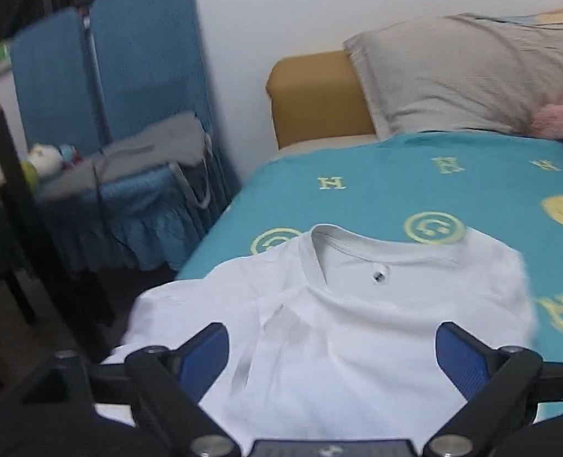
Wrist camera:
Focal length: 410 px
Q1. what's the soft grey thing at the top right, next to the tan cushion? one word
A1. Pillow

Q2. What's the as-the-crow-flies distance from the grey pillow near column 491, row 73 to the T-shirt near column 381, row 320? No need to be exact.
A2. approximately 0.66 m

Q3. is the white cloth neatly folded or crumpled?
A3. Loosely crumpled

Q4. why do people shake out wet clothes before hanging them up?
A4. It gets rid of some creases so they dry smoother.

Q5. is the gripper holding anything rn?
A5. No, its fingers are apart with nothing gripped between them.

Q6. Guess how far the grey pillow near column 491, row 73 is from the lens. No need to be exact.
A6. approximately 0.71 m

